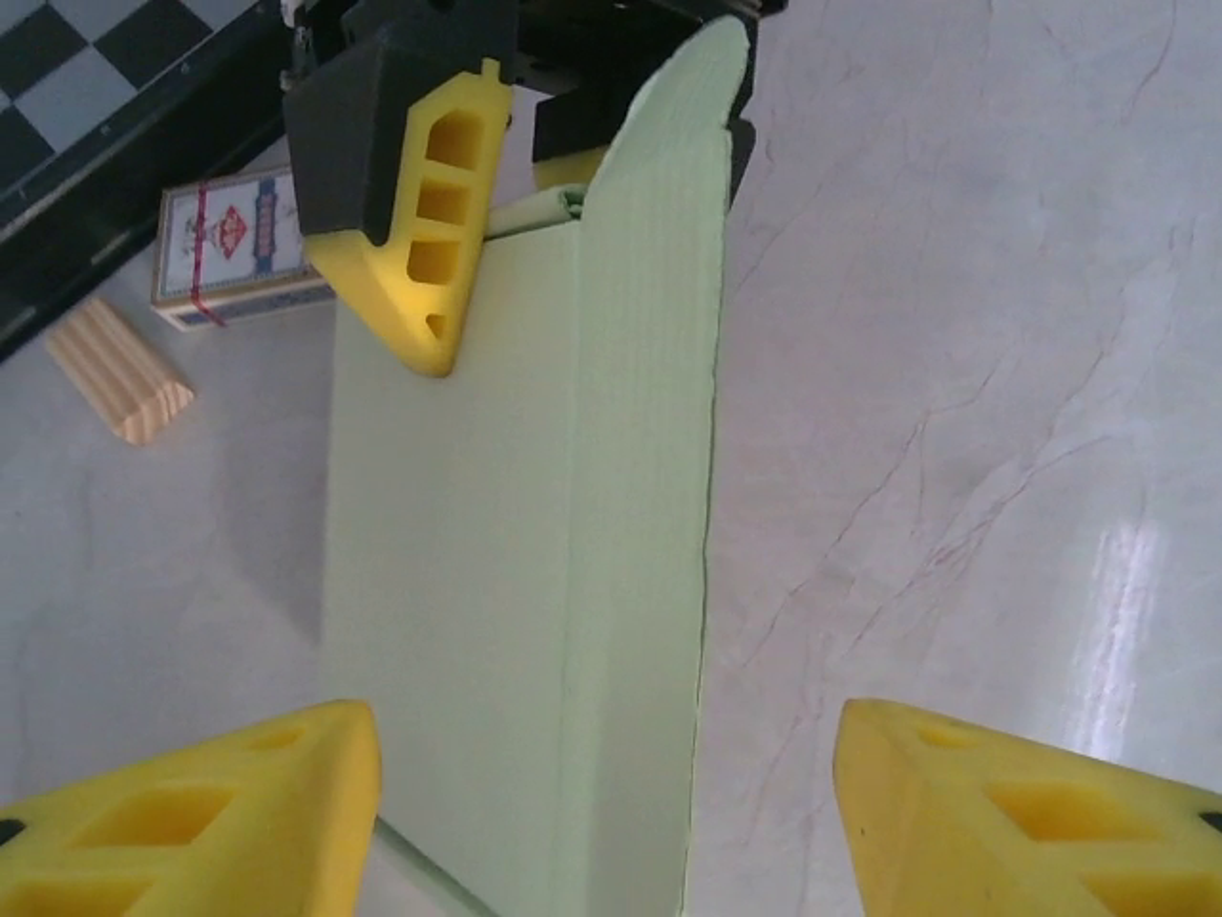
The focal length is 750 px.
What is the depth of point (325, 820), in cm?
7.8
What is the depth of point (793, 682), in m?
0.231
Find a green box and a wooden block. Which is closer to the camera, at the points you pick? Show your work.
Green box: pixel (516, 574), depth ≈ 13.8 cm
Wooden block: pixel (117, 369), depth ≈ 28.7 cm
Compare the depths: 13.8 < 28.7
Closer: green box
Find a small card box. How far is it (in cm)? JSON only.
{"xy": [230, 237], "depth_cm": 29.6}
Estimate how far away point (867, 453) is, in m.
0.252
